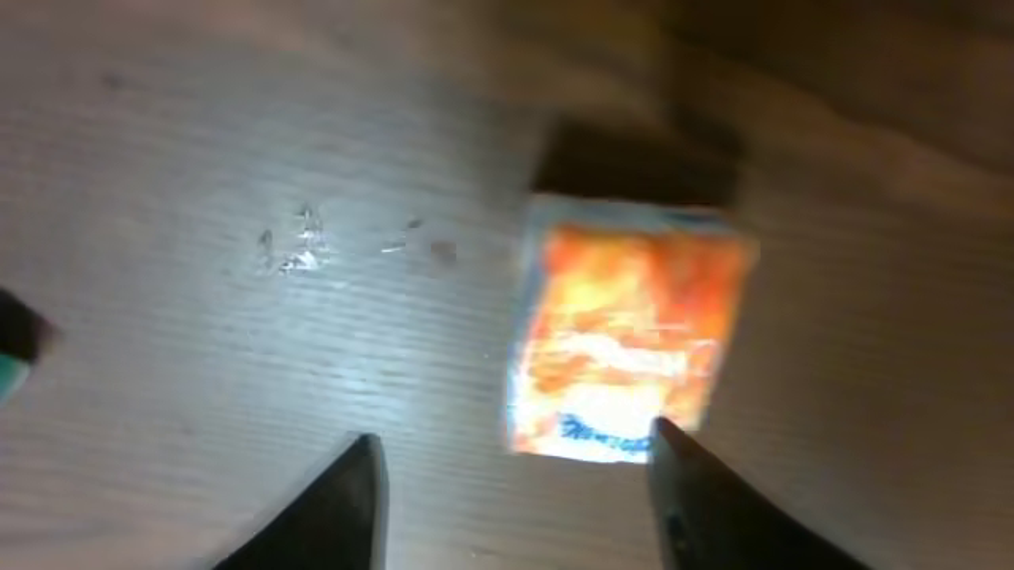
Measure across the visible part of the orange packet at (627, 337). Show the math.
Real size ≈ 7.2 cm
Edges: (612, 462), (644, 203)
Apparent size = √((644 − 612)² + (462 − 203)²) = 261 px
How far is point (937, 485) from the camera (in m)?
0.213
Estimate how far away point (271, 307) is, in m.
0.152
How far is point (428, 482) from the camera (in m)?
0.191
